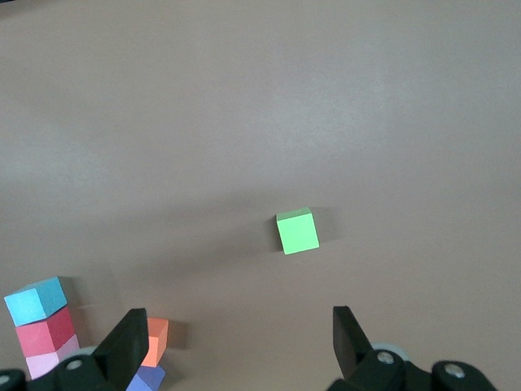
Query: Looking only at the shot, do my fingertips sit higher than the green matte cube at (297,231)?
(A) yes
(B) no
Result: (B)
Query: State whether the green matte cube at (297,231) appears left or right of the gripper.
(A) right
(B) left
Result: (A)
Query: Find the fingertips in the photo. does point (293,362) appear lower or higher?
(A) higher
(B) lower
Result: (B)
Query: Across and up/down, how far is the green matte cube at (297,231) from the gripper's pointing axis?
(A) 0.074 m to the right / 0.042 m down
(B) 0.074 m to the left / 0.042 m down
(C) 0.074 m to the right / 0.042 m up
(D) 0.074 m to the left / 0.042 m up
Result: (A)
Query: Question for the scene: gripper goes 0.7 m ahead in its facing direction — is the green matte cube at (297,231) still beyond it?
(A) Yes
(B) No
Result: (B)
